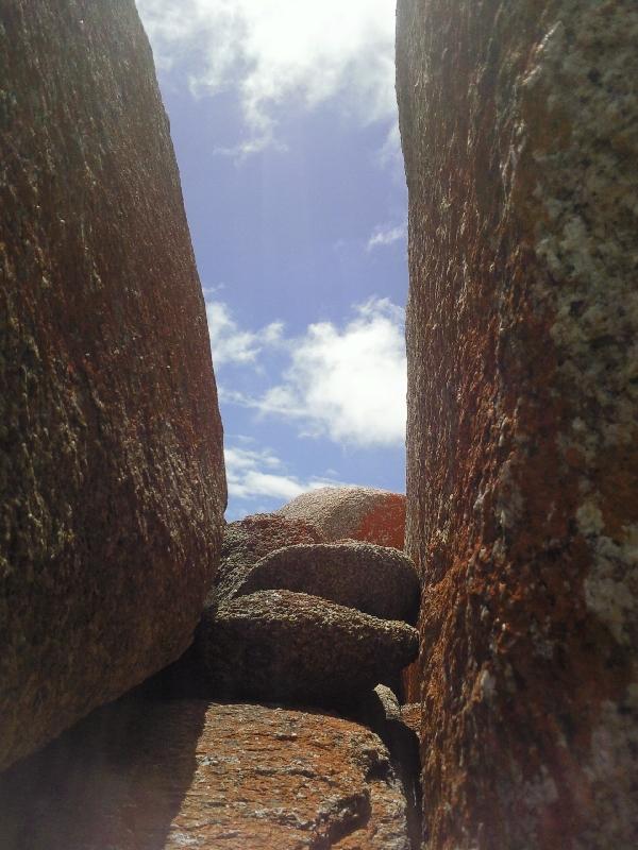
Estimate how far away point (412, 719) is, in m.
2.602
